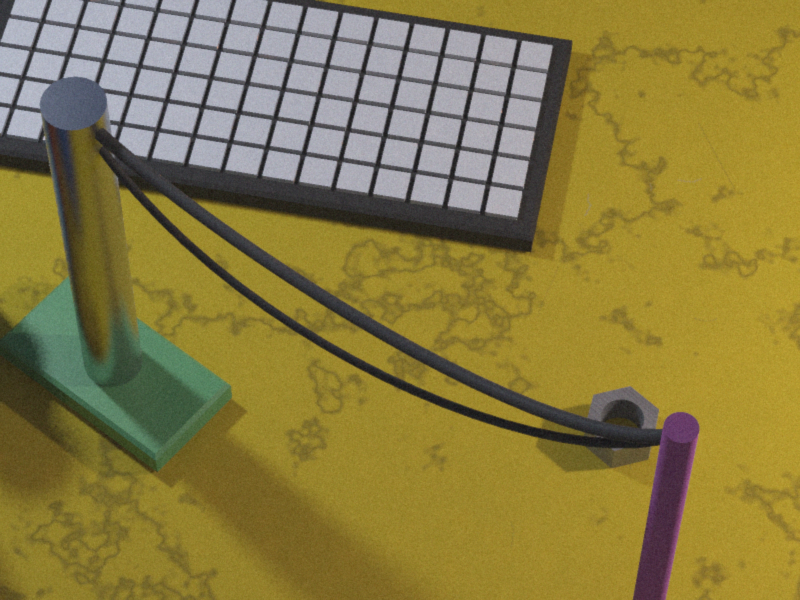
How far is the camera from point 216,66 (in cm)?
139.7

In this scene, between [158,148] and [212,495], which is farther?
[158,148]

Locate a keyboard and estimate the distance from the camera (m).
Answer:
[304, 107], 1.379 m

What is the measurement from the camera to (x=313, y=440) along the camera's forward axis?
129.1 centimetres

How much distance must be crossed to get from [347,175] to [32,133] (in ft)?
0.533

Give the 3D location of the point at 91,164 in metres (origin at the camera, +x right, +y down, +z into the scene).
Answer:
(-0.131, -0.057, 1.140)

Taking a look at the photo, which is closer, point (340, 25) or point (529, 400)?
point (529, 400)

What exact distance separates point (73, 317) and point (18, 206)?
3.35 inches

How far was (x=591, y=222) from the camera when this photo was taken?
1.362m

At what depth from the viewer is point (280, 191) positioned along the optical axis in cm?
135.4

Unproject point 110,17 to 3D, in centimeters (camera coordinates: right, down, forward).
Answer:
(-15.2, -14.8, 141.0)

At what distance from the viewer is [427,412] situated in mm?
1300

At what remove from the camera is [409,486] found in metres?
1.278

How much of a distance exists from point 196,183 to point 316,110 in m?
0.075

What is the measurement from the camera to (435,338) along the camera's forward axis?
1323 millimetres

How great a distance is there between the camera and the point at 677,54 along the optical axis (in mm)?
1421

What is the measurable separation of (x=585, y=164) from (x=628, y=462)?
177 millimetres

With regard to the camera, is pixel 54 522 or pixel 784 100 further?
pixel 784 100
